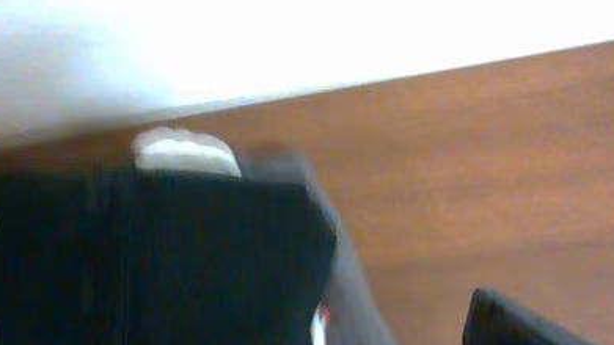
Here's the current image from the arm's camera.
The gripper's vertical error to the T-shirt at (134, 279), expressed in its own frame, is 10 centimeters down.
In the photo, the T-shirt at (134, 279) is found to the left of the gripper.
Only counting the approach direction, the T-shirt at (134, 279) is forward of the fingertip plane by 12 centimeters.
